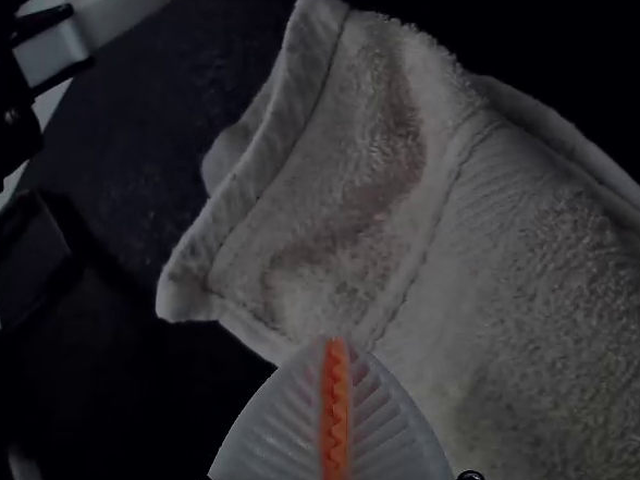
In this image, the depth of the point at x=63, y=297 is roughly 349 millimeters.
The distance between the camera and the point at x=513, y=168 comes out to 139 millimeters.
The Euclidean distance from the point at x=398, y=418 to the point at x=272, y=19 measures 226 millimeters.
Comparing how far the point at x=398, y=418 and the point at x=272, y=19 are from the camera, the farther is the point at x=272, y=19.
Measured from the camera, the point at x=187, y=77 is 314 millimeters away.
